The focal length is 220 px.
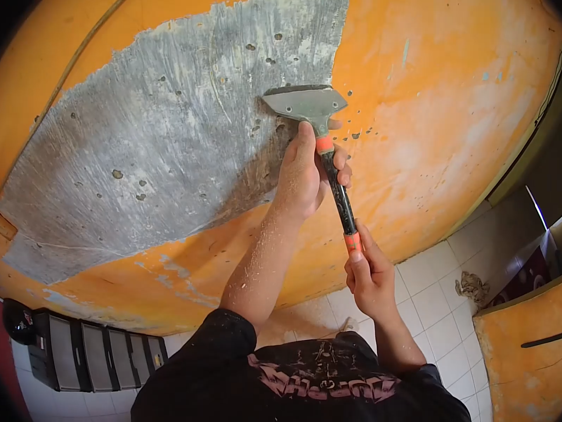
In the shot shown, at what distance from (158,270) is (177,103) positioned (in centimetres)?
46.6

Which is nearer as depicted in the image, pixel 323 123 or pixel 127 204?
pixel 323 123

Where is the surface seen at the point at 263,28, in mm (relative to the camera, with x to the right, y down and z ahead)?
(-21, -187, 162)

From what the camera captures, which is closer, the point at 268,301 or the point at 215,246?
the point at 268,301

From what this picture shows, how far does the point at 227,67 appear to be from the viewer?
19.0 cm

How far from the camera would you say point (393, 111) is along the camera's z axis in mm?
300

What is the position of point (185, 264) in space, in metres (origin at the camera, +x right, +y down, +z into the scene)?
(-0.258, 0.141, 0.531)

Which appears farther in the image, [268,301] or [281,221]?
[268,301]

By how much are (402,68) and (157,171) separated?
0.385 metres

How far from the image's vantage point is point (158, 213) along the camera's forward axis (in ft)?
1.116

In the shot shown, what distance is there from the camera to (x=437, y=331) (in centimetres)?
112.2

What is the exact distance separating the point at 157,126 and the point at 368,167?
0.385m

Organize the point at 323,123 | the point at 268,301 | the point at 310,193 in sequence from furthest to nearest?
the point at 268,301, the point at 310,193, the point at 323,123

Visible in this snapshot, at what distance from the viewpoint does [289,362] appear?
279 millimetres

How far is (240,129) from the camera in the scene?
0.267m

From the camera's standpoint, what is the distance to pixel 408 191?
1.869ft

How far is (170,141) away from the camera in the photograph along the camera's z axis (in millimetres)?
243

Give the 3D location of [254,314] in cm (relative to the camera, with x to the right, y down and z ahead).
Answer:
(-4.8, 17.8, 34.2)

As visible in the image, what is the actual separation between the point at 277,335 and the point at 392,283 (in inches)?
51.98

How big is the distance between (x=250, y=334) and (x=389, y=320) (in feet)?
0.750

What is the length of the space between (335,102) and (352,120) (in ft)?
0.239

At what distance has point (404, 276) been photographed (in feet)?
4.630

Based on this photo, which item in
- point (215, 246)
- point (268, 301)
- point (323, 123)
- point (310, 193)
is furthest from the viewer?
point (215, 246)
